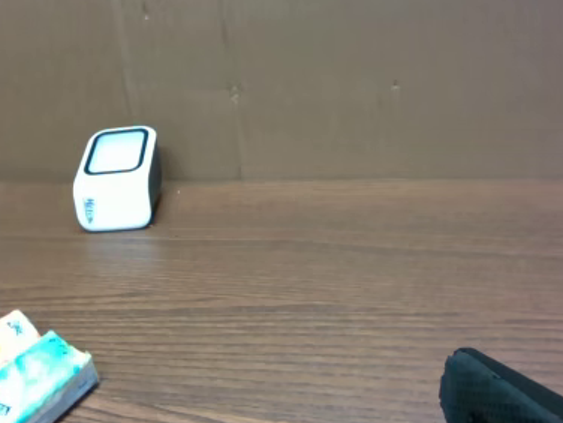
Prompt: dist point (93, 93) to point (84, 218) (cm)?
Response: 20.3

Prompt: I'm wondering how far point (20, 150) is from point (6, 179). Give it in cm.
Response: 6.5

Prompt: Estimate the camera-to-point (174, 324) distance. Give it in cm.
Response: 39.9

